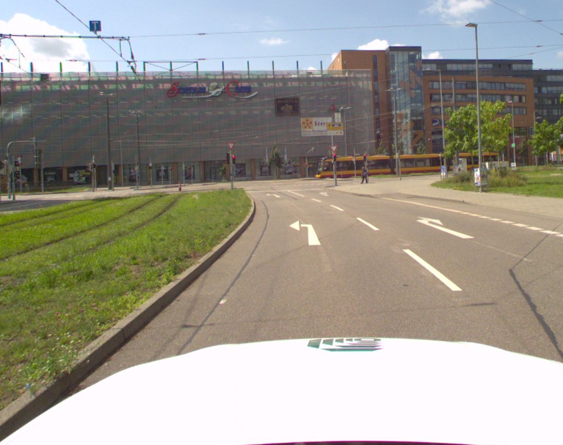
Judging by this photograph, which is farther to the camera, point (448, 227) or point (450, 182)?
point (450, 182)

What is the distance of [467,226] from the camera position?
1132 centimetres

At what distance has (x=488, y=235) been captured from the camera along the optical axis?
9684 mm

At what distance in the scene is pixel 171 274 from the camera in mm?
6489

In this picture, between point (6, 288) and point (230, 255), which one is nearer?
point (6, 288)

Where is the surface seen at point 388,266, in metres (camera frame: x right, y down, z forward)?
(1.74, 0.68, 7.14)

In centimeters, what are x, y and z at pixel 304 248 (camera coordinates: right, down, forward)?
(52, 49, 925)

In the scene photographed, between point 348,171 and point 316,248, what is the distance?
6251 centimetres

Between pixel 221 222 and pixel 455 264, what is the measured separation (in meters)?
8.11

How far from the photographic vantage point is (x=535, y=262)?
6671 mm

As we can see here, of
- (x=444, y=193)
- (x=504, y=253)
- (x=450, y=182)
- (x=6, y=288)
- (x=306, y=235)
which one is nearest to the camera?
(x=6, y=288)

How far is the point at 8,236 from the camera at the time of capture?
12.6 metres

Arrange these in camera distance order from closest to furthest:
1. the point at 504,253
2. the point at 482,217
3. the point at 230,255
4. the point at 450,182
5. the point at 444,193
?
the point at 504,253, the point at 230,255, the point at 482,217, the point at 444,193, the point at 450,182

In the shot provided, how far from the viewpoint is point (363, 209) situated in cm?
1780

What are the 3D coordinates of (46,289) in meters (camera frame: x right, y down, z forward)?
(-3.01, 0.83, 6.52)

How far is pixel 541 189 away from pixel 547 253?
15.7 meters

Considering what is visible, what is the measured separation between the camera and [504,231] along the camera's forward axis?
396 inches

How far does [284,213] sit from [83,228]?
6633mm

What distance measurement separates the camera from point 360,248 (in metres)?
8.80

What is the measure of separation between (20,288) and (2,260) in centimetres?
348

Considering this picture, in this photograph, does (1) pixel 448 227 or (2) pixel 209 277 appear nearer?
(2) pixel 209 277

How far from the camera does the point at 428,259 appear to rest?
7.49m

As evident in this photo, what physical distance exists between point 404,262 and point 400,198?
17950 millimetres
